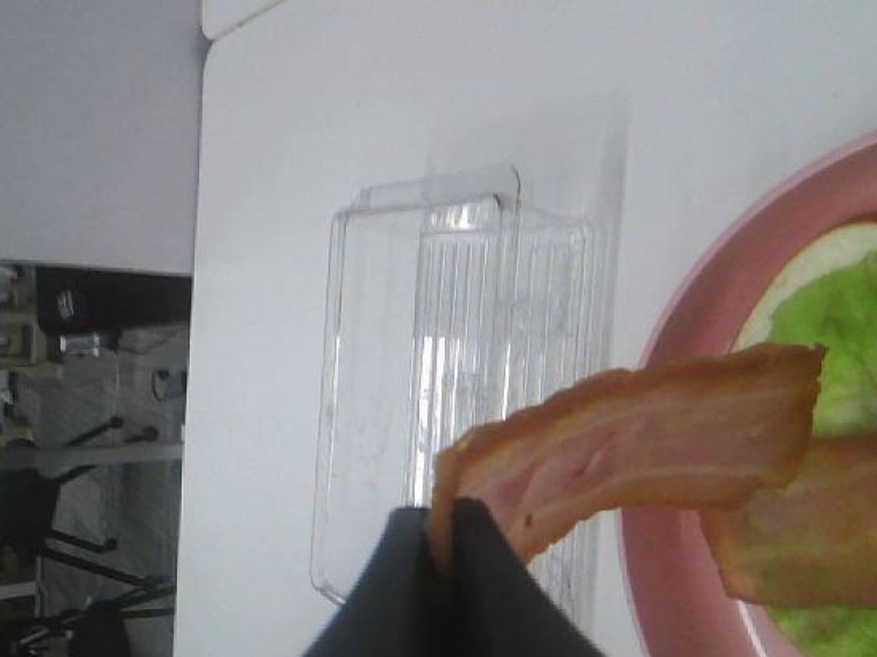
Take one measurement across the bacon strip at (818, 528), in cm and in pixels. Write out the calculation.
Real size ≈ 4.3 cm
Edges: (818, 440), (818, 605)
Apparent size = 605 − 440 = 165 px
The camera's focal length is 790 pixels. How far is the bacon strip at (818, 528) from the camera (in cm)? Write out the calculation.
Depth = focal length × real size ÷ apparent size = 790 × 4.3 ÷ 165 = 20.6 cm
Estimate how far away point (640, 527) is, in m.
0.26
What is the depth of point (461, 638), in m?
0.09
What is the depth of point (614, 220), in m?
0.31
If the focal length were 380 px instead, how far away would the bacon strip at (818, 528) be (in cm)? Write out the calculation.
Depth = focal length × real size ÷ apparent size = 380 × 4.3 ÷ 165 = 9.9 cm
